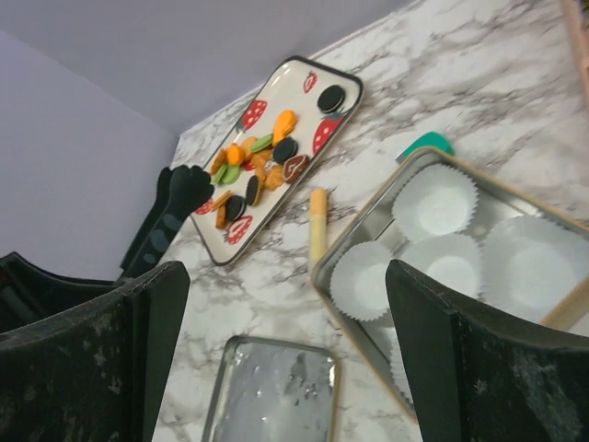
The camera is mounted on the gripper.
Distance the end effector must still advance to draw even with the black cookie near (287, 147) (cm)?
I'd say 37.6 centimeters.
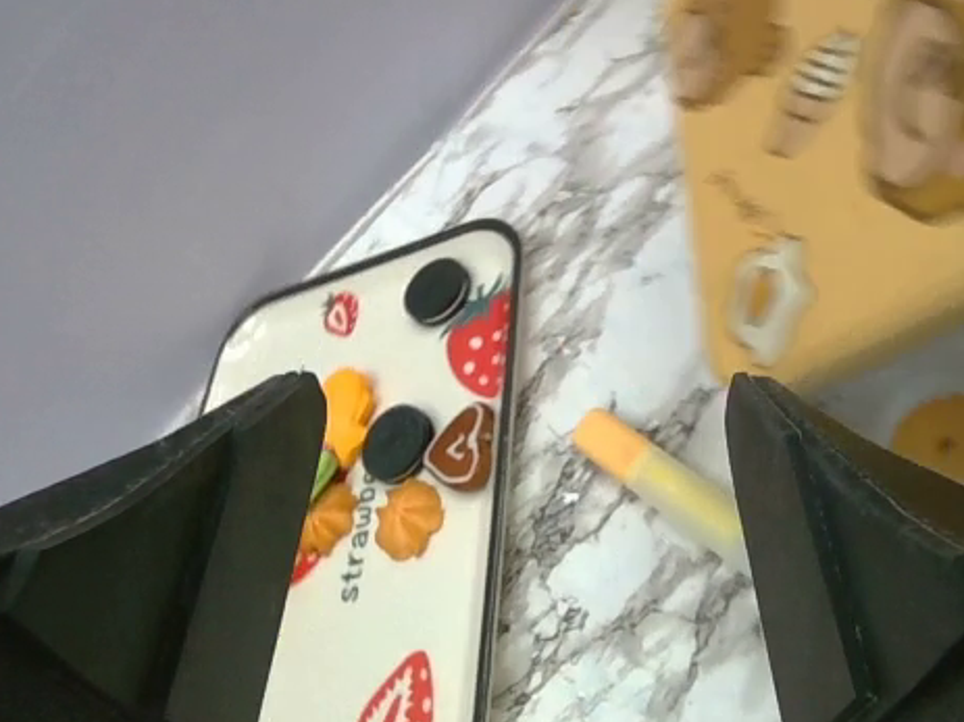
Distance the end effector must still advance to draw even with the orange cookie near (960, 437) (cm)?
I'd say 7.6 centimeters.
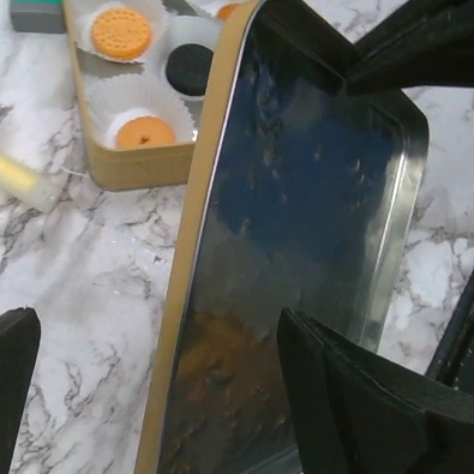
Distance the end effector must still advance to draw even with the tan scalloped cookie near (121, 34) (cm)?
I'd say 30.4 centimeters.
